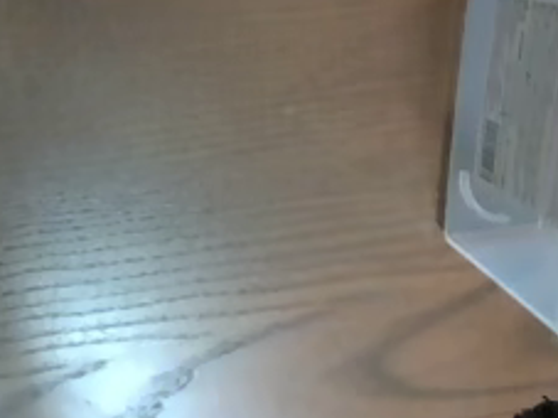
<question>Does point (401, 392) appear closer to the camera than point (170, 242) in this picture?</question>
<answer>no</answer>
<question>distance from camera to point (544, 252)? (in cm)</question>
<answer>32.2 cm</answer>
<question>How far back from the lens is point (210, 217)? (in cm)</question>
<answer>34.1 cm</answer>
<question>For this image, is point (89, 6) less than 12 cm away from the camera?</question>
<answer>no</answer>
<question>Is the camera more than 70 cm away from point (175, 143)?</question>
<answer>no</answer>
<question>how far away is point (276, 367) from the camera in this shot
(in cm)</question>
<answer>38.5 cm</answer>
